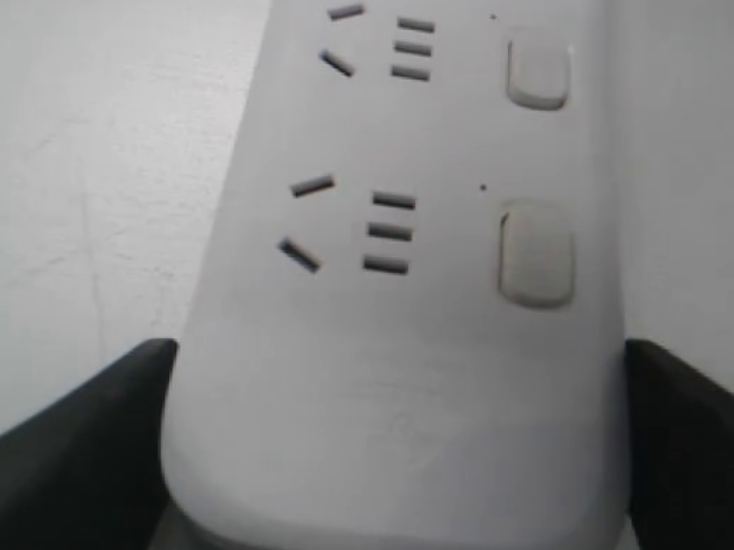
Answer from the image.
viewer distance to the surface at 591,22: 6 in.
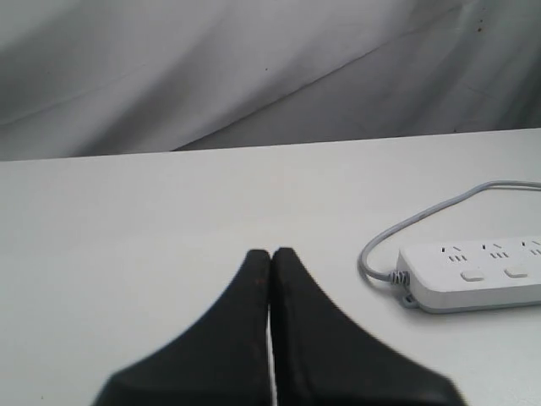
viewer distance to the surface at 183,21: 33 in.
